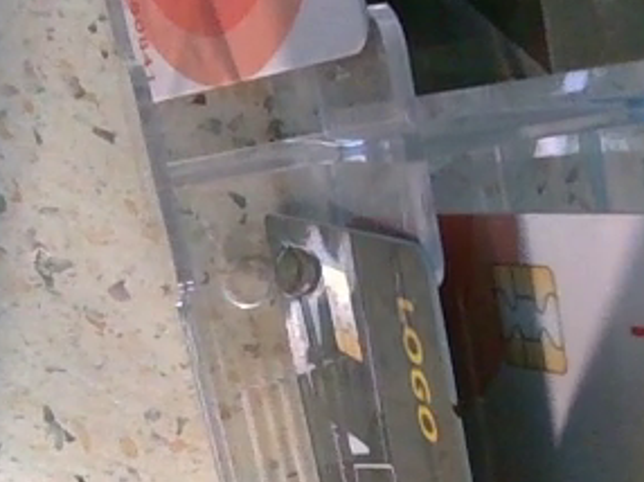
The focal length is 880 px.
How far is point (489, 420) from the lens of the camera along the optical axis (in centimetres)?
9.5

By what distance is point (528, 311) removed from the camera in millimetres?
85

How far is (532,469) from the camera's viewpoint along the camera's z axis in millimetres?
91

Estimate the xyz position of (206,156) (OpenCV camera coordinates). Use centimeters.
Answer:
(-1.6, -1.2, 12.9)

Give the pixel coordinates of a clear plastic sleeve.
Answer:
(604, 125)

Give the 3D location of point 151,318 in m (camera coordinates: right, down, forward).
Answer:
(-0.025, 0.011, 0.133)

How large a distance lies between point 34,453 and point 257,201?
5.0cm

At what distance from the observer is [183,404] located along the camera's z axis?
0.444 ft

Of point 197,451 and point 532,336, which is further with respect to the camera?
point 197,451

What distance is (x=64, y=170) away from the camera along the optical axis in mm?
129

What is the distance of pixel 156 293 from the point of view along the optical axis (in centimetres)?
13.3

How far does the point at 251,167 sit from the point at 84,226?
0.025 m

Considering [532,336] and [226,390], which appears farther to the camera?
[226,390]

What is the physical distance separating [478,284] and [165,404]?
0.063 m

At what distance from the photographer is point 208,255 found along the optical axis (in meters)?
0.132

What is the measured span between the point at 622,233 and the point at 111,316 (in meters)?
0.082

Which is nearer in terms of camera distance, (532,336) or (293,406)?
(532,336)

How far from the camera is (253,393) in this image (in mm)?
135
